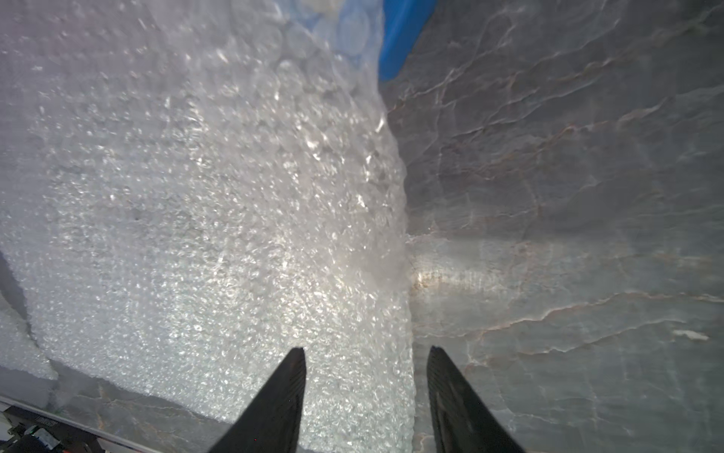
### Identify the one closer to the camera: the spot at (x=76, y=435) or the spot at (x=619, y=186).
The spot at (x=619, y=186)

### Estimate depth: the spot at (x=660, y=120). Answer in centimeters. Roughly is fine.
10 cm

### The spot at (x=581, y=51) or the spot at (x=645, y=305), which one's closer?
The spot at (x=581, y=51)

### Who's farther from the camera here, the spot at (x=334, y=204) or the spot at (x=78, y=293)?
The spot at (x=78, y=293)

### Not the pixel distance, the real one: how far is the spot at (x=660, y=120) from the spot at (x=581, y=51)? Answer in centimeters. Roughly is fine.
4 cm

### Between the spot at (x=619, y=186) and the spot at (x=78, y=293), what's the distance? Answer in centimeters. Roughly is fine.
40 cm

